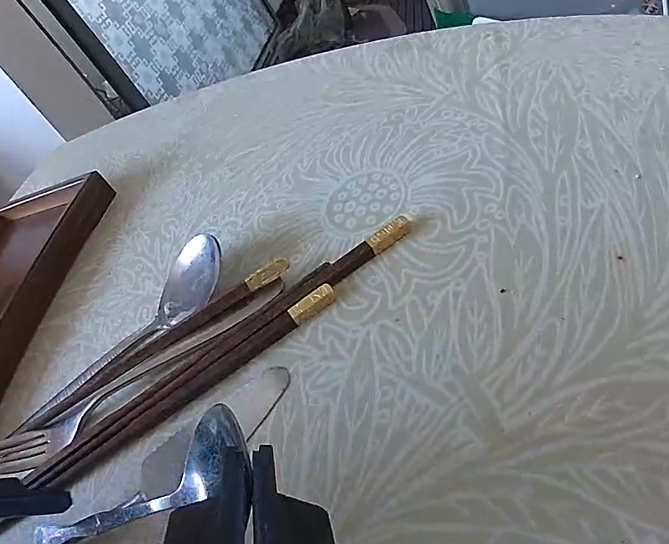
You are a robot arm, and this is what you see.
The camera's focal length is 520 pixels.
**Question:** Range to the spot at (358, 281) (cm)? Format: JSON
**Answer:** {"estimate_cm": 24.0}

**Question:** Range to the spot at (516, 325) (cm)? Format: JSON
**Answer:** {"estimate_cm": 19.4}

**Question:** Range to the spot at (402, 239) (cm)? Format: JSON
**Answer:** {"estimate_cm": 24.7}

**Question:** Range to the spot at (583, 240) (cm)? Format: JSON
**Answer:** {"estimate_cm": 20.7}

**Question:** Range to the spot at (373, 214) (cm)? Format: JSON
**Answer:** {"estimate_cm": 26.6}

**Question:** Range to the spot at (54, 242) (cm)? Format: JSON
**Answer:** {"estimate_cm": 34.6}

